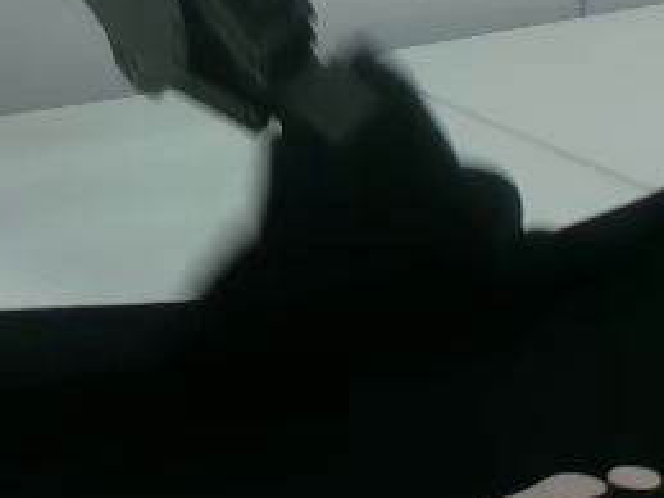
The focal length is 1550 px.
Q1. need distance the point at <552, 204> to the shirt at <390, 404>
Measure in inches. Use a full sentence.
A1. From the point at <552, 204> to the shirt at <390, 404> it is 7.9 inches.

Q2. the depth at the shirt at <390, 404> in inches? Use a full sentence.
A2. Seen from the camera, the shirt at <390, 404> lies at a depth of 18.8 inches.

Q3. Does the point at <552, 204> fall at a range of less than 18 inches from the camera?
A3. no

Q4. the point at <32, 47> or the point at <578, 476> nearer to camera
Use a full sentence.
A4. Of the point at <32, 47> and the point at <578, 476>, the lower depth value goes to the point at <578, 476>.

